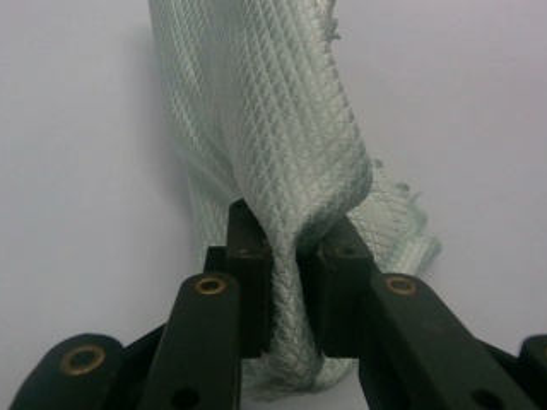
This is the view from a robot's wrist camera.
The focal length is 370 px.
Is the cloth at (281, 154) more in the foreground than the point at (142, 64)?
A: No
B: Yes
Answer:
B: Yes
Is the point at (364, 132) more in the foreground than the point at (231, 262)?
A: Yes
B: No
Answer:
B: No
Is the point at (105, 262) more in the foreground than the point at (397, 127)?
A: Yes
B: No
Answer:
A: Yes
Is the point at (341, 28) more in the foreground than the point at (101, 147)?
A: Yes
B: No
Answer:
B: No
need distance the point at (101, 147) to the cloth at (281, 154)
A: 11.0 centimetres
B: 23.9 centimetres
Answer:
A: 11.0 centimetres
